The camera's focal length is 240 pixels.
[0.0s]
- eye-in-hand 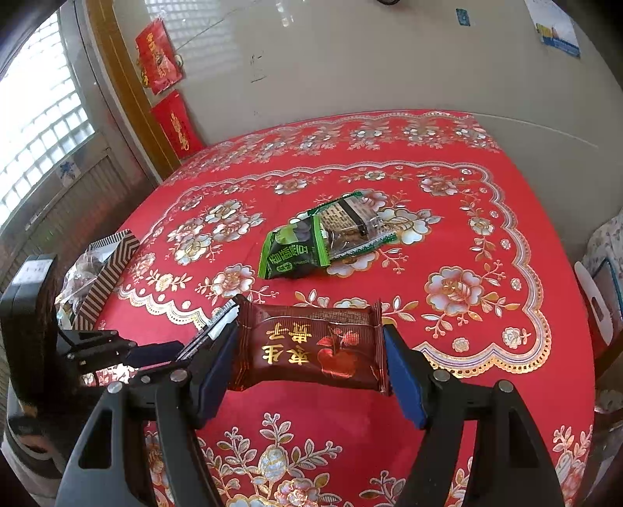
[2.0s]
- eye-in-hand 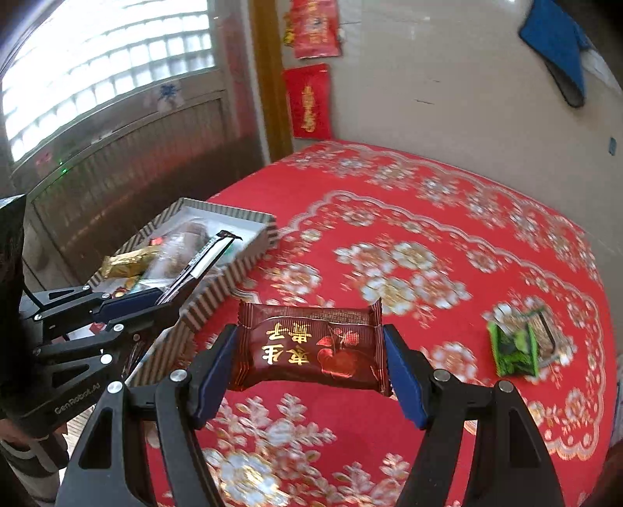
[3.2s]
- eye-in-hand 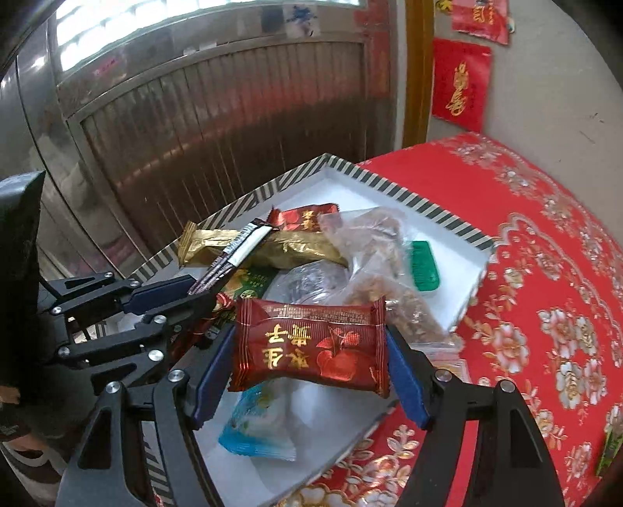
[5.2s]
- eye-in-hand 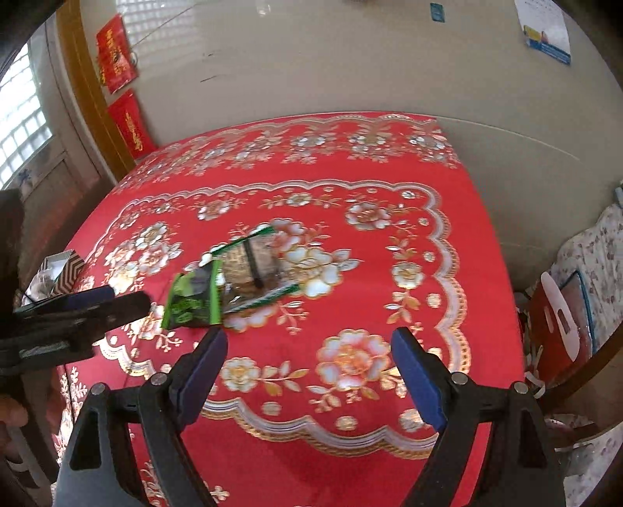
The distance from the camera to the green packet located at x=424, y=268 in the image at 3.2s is 0.18 m.
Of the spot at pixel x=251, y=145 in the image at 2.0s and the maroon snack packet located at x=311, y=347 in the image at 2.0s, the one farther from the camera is the spot at pixel x=251, y=145 in the image at 2.0s.
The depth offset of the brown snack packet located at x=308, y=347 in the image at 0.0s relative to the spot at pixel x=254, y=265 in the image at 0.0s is -0.14 m.
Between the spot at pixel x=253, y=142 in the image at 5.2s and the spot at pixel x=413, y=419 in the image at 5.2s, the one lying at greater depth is the spot at pixel x=253, y=142 in the image at 5.2s.
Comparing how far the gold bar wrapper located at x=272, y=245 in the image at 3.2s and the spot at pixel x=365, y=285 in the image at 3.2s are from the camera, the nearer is the spot at pixel x=365, y=285 in the image at 3.2s.
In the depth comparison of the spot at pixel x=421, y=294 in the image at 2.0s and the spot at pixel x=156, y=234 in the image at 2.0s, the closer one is the spot at pixel x=421, y=294 in the image at 2.0s.
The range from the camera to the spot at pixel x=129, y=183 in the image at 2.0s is 0.45 m.
